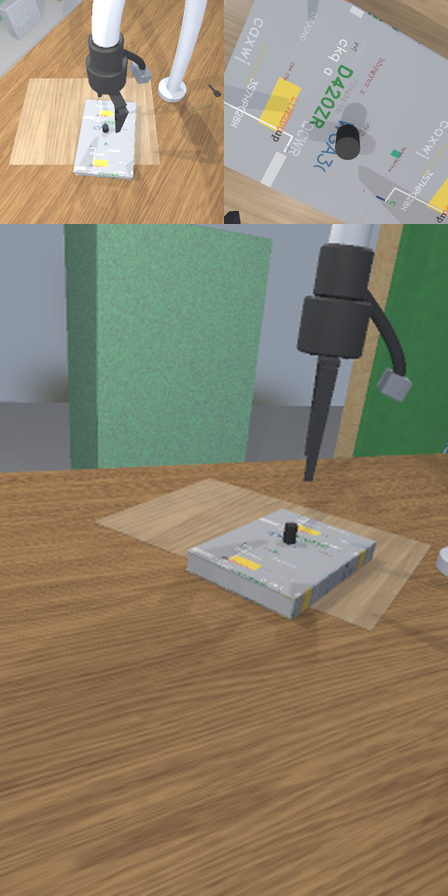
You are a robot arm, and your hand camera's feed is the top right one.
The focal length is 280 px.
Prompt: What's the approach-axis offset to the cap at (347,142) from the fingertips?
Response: The cap at (347,142): 8.1 cm.

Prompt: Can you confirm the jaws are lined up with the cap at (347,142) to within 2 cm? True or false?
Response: True

